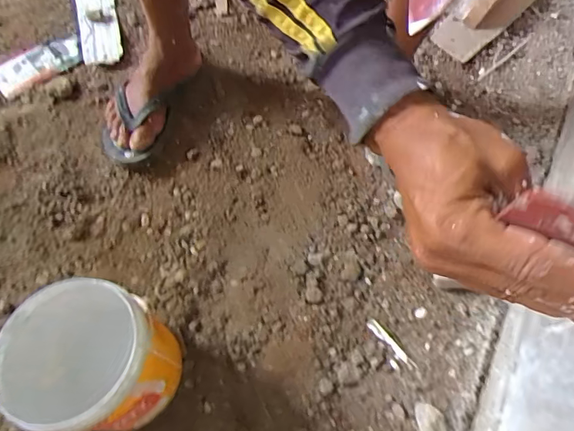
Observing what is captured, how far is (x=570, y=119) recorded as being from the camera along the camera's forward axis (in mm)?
694

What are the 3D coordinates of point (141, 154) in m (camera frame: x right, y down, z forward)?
(-0.240, -0.102, 0.728)

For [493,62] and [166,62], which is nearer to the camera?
[166,62]

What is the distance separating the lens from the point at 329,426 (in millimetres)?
560

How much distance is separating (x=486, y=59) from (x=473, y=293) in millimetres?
478

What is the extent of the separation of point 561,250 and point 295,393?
0.453 metres

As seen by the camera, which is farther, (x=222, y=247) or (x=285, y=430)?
(x=222, y=247)

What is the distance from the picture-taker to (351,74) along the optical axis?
277 millimetres

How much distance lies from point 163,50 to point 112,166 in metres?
0.210

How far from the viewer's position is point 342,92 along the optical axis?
28.7 cm

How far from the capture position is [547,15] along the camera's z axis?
34.44 inches

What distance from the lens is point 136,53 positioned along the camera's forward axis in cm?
85.7

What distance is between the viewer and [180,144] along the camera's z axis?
29.64 inches

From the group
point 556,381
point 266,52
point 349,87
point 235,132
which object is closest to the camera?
point 349,87

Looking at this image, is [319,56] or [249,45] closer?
[319,56]

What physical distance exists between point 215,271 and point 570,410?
482 millimetres

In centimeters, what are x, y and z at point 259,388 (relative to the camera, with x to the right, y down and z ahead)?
(-3.7, 23.3, 59.2)

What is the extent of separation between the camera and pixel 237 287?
0.662 metres

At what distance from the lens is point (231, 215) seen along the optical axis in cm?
70.7

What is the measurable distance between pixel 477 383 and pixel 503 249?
1.420 ft

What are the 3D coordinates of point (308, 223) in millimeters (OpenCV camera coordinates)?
(35, 13, 697)

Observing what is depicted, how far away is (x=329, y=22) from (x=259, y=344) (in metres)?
0.462

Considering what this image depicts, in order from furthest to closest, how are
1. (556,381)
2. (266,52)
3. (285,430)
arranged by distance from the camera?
(266,52)
(285,430)
(556,381)
